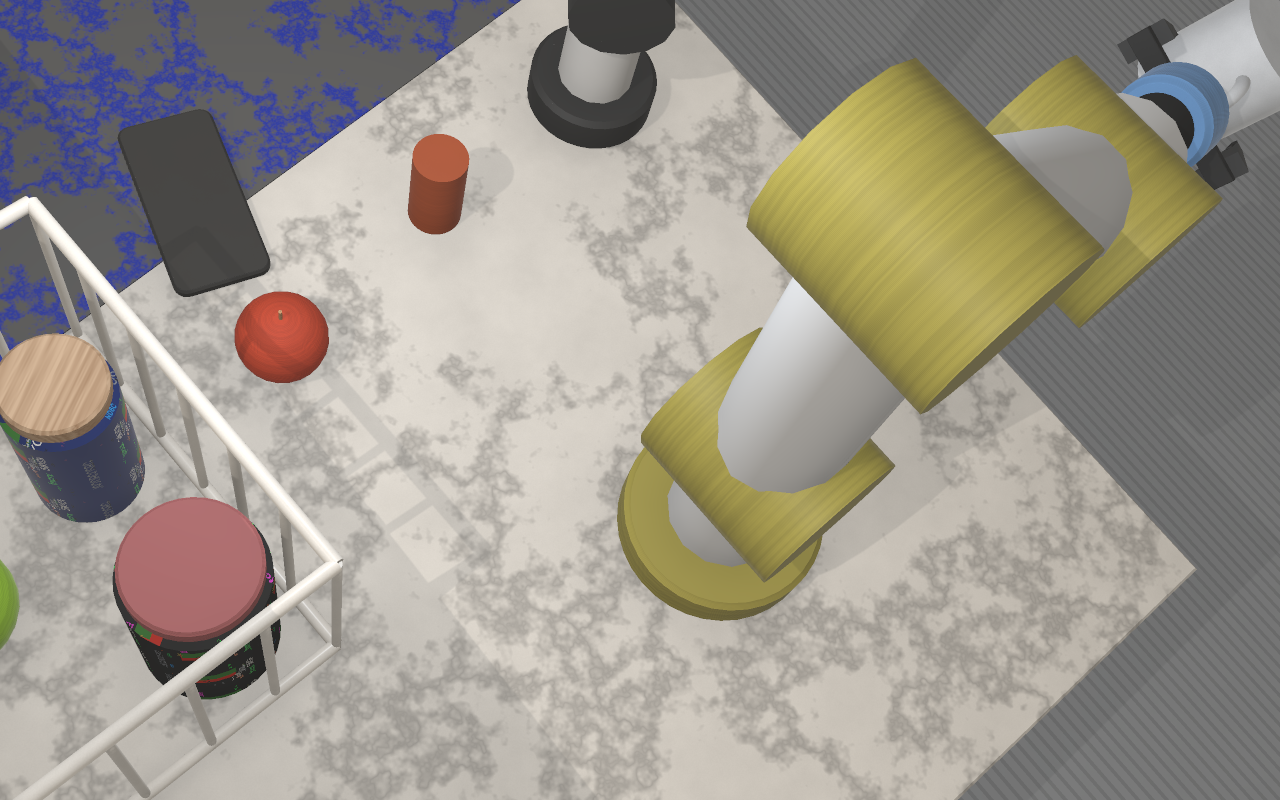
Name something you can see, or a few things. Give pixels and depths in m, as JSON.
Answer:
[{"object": "cylinder", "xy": [437, 183], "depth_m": 1.030}, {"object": "phone", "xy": [193, 202], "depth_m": 1.058}]

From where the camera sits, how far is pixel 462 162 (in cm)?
103.8

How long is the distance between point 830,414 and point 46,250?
1.595ft

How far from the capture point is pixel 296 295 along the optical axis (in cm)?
100.2

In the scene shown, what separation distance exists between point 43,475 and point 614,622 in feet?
1.234

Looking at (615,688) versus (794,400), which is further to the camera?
(615,688)

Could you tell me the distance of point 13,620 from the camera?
0.892 m

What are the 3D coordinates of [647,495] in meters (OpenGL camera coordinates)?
(0.005, -0.065, -1.008)

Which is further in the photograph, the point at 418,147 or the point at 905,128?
the point at 418,147

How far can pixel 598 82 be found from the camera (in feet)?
3.617

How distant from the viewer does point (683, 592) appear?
98.6cm

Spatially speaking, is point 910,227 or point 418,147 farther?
point 418,147

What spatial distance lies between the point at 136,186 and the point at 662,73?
418 mm

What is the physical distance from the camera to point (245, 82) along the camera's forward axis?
3.656 ft

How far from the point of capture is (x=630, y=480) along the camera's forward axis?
39.83 inches

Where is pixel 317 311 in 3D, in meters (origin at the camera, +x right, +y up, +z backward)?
(-0.220, 0.060, -1.003)

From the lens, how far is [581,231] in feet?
3.675

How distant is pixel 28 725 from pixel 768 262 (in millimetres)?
612
